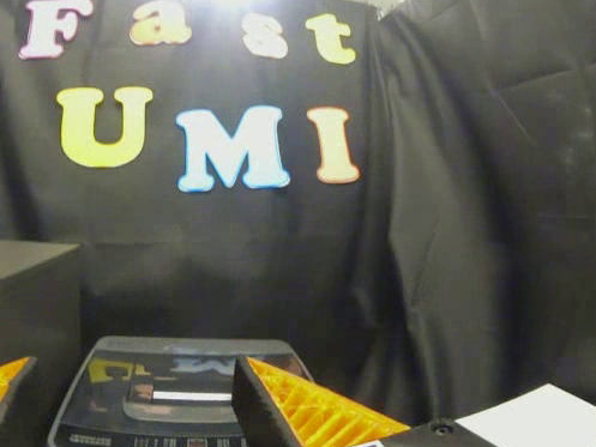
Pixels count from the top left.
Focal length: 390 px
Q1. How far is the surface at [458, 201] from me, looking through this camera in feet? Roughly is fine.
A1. 4 feet.

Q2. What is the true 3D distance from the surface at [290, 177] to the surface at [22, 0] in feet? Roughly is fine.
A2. 4 feet.

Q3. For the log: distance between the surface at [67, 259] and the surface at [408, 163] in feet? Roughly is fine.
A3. 4 feet.

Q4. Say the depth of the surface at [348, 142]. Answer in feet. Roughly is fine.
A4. 5 feet.

